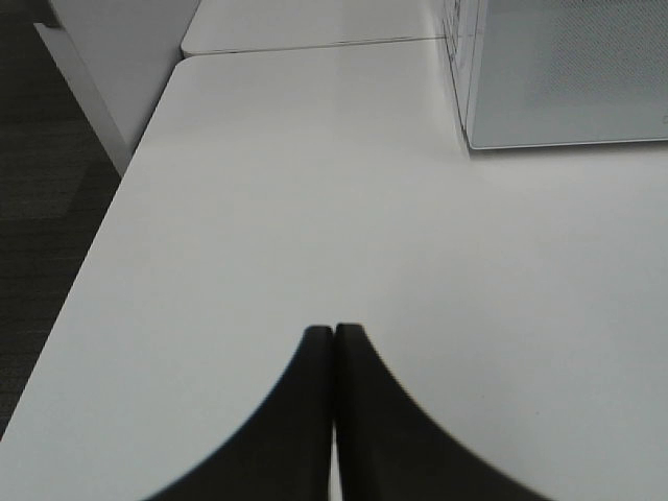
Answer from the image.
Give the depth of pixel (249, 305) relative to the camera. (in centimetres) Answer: roughly 44.2cm
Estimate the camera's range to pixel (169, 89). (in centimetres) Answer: roughly 70.6cm
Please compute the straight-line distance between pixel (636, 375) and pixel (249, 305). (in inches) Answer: roughly 11.6in
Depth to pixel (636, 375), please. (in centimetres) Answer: roughly 36.2cm
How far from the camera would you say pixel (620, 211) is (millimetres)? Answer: roughly 463mm
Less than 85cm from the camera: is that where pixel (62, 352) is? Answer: yes
